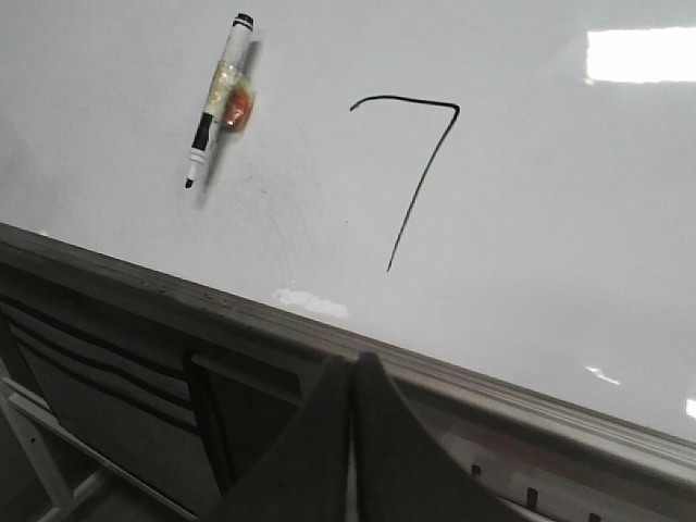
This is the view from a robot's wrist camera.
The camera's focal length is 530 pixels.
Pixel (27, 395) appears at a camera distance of 37.5 inches.
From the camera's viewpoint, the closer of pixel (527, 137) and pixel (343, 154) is pixel (527, 137).
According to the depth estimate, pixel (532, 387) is 11.0 inches from the camera.
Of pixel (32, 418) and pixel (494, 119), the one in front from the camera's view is pixel (494, 119).
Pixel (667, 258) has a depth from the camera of 10.3 inches.
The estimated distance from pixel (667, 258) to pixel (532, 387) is 3.6 inches.
